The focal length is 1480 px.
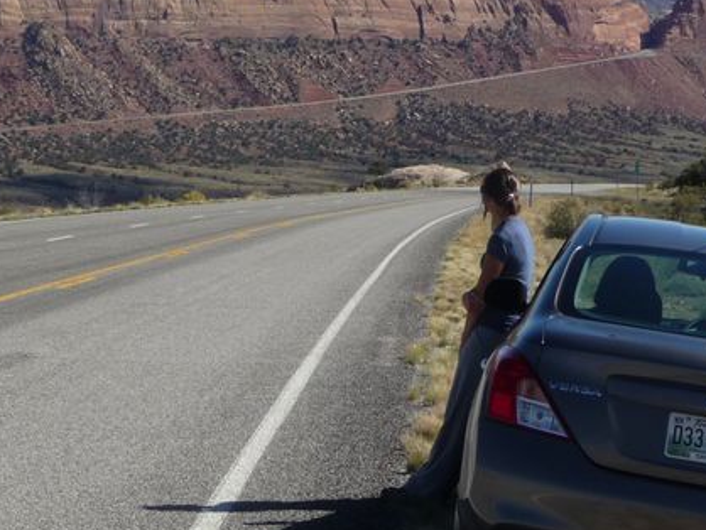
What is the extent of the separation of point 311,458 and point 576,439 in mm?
3256

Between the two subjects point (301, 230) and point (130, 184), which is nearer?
point (301, 230)

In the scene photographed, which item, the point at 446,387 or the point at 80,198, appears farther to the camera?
the point at 80,198

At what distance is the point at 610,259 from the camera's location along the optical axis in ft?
21.0

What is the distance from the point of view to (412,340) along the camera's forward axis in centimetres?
1418

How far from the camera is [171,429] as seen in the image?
8.99 meters

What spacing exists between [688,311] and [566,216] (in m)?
27.1

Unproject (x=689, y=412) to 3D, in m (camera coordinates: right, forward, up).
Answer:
(1.20, 5.34, -0.52)

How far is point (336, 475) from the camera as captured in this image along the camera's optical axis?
809 cm

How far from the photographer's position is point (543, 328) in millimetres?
5780

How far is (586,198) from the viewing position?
185 feet

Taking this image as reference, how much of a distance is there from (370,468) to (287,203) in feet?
144

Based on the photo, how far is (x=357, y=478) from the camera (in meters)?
8.04

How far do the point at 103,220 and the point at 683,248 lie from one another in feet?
103

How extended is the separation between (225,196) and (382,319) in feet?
177

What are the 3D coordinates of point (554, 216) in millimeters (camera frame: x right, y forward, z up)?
(5396, 39796, 1295)

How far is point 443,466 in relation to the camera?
7.47 meters

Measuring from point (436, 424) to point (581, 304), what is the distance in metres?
3.55

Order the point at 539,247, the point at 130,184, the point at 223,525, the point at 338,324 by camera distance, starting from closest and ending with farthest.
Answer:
the point at 223,525 → the point at 338,324 → the point at 539,247 → the point at 130,184

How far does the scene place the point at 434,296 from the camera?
61.8 ft

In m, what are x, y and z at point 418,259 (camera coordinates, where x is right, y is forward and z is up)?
(1.12, 25.66, 0.11)

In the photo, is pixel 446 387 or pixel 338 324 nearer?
pixel 446 387

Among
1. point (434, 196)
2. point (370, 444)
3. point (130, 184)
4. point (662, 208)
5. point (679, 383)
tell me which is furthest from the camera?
point (130, 184)
